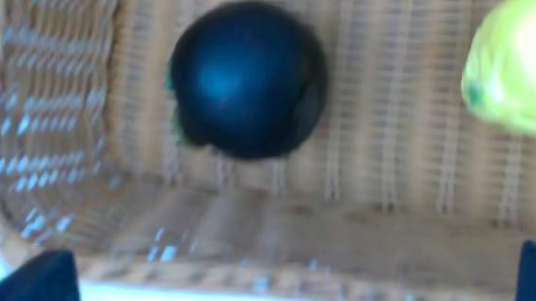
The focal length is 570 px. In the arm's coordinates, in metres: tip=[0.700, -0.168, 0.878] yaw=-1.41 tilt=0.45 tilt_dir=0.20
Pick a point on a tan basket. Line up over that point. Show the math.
Tan basket: at (407, 206)
Where the gripper would land: (296, 216)
Offset right in the picture ≈ 0.052 m
Offset up in the picture ≈ 0.002 m
Picture right, in the arm's axes = (cos(yaw), sin(yaw)) = (cos(-1.41), sin(-1.41)) = (0.160, -0.987)
Picture up, in the arm's axes = (-sin(yaw), cos(yaw)) = (0.987, 0.160)
Move = offset right · picture right + offset up · picture up = 0.052 · (0.160, -0.987) + 0.002 · (0.987, 0.160) = (0.010, -0.051) m
Target = tip + move = (0.700, -0.168) + (0.010, -0.051) = (0.710, -0.219) m
Length of the move = √(0.010² + (-0.051)²) = 0.052 m
Already lined up (within 0.02 m)? 0.052 ≥ 0.02, so no
